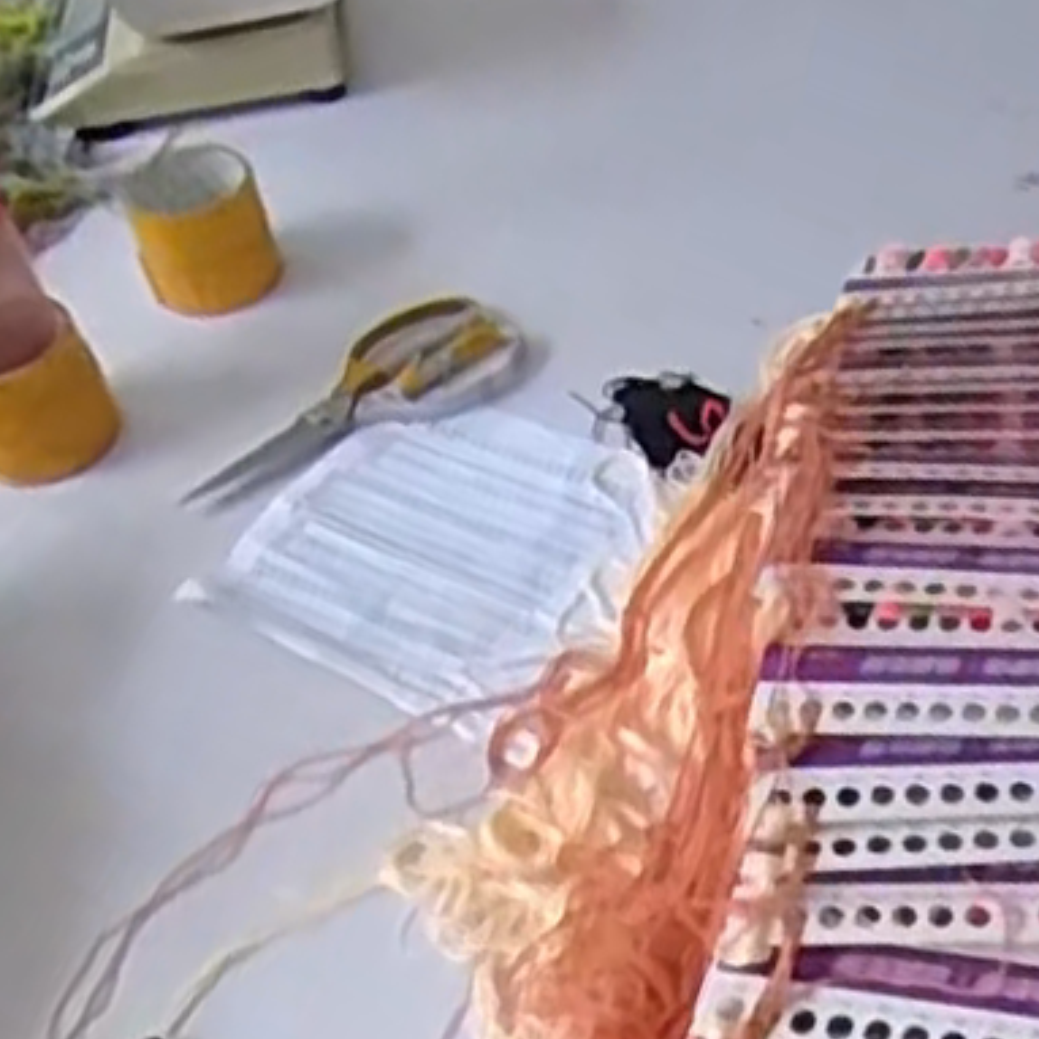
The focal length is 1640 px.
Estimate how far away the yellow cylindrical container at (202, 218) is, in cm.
107.5
